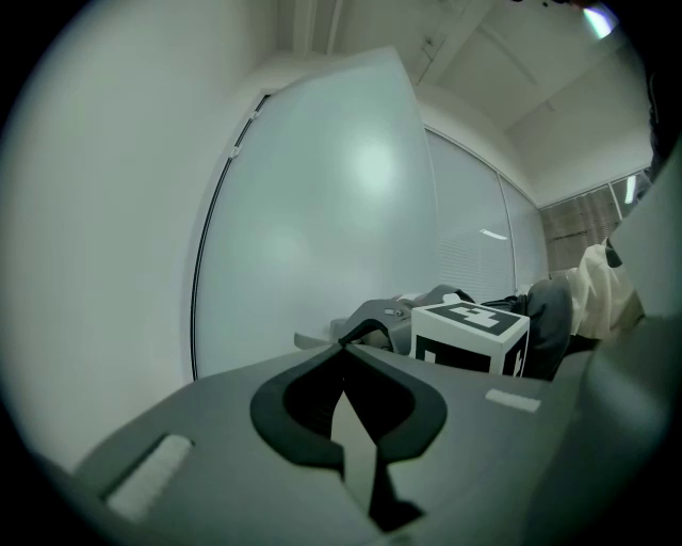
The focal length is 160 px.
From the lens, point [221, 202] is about 61.4 centimetres away.
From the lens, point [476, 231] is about 86.9 centimetres away.
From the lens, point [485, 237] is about 88.4 centimetres away.
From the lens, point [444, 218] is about 81.9 centimetres away.
